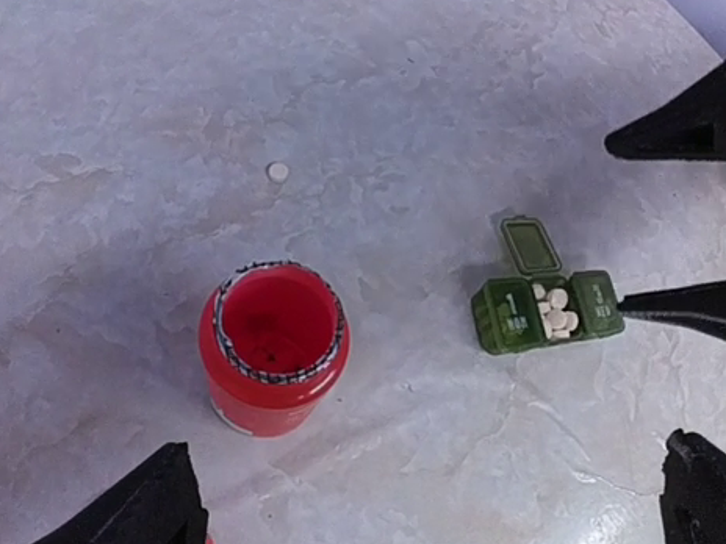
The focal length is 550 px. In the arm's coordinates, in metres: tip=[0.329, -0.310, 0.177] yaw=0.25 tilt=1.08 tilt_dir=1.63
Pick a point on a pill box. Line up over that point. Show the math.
Pill box: pixel (504, 307)
Spot straight below the gripper: (313, 505)
Offset right in the image ≈ 0.092 m
Offset up in the image ≈ 0.102 m
Image right, in the arm's axes = (cos(yaw), sin(yaw)) = (cos(0.25), sin(0.25)) = (0.969, 0.247)
Image up, in the arm's axes = (-sin(yaw), cos(yaw)) = (-0.247, 0.969)
Move = offset right × image right + offset up × image up = 0.092 × (0.969, 0.247) + 0.102 × (-0.247, 0.969) = (0.064, 0.122) m
Goal = tip + move = (0.329, -0.310) + (0.064, 0.122) = (0.393, -0.188) m
Length of the move = √(0.064² + 0.122²) = 0.138 m
Lined up already (within 0.02 m)? 0.138 ≥ 0.02, so no
